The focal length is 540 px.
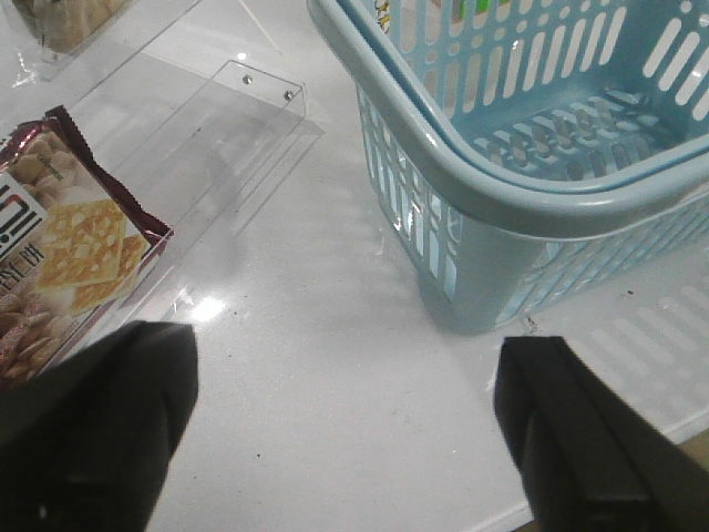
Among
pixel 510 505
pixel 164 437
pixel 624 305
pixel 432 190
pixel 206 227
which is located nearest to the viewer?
pixel 164 437

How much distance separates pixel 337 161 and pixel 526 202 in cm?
27.7

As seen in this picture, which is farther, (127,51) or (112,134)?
(112,134)

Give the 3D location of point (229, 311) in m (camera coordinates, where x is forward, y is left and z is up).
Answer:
(0.384, 0.089, -0.050)

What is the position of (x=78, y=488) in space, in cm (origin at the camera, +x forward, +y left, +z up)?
(6.9, 3.5, -3.1)

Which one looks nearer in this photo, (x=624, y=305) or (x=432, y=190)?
(x=432, y=190)

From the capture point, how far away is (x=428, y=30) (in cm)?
37.1

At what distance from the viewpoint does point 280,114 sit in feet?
1.624

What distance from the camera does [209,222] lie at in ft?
1.409

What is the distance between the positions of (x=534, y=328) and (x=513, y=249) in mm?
130

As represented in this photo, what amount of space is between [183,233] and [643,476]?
1.295 ft

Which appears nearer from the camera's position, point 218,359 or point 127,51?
point 218,359

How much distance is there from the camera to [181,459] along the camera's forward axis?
1.078 feet

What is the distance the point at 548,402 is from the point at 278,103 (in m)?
0.454

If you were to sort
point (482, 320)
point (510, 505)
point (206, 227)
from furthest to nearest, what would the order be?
point (206, 227), point (482, 320), point (510, 505)

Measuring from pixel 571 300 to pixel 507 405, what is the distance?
0.303m

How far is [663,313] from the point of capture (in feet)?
1.221

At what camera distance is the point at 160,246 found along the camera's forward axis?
401 mm

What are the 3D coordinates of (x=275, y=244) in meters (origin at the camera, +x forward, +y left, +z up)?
(0.415, 0.061, -0.002)

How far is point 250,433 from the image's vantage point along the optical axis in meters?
0.336

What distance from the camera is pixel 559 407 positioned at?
0.085 m

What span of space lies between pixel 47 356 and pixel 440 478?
0.251 meters

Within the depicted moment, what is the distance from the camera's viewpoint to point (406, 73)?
0.238 m
